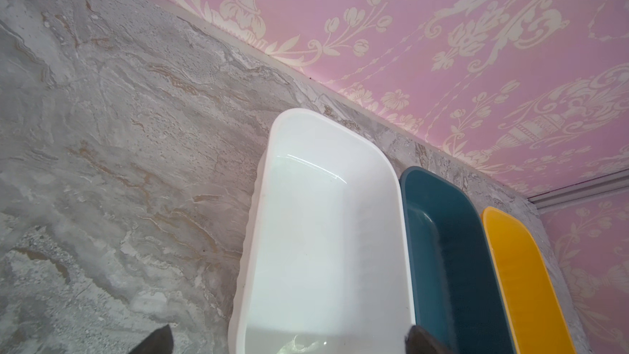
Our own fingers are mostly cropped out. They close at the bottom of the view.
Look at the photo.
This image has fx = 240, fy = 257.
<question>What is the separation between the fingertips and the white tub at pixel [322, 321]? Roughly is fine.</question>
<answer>7 in</answer>
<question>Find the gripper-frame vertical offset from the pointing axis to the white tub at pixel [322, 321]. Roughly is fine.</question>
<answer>down by 5 in</answer>
